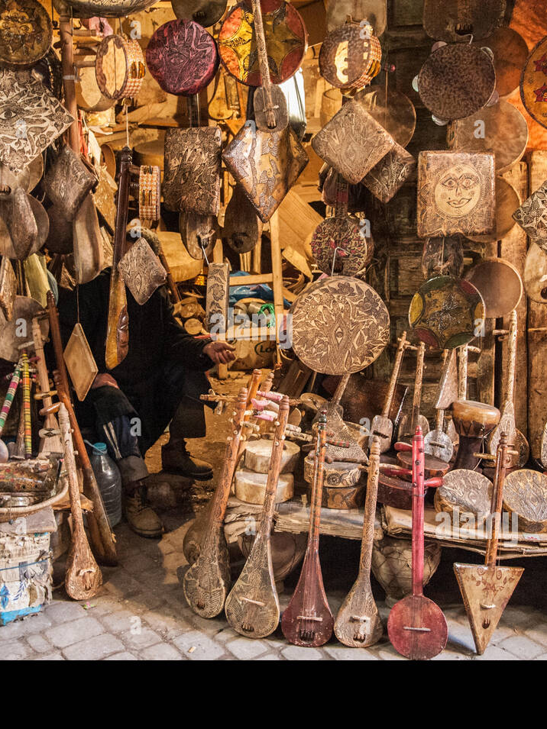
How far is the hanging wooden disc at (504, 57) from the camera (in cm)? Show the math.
Edge pixels: (495, 30), (519, 85)
Real span ≈ 30.0 cm
Span in the image = √((519 - 495)² + (85 - 30)²) = 60 px
Focal length ≈ 800 px
Depth = focal length × real span / span in the image = 800 × 30.0 / 60 = 400.0 cm
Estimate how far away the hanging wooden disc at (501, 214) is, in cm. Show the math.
Edge pixels: (505, 179), (474, 241)
Real span ≈ 36.1 cm
Span in the image = √((505 - 474)² + (241 - 179)²) = 69 px
Depth = focal length × real span / span in the image = 800 × 36.1 / 69 = 418.6 cm
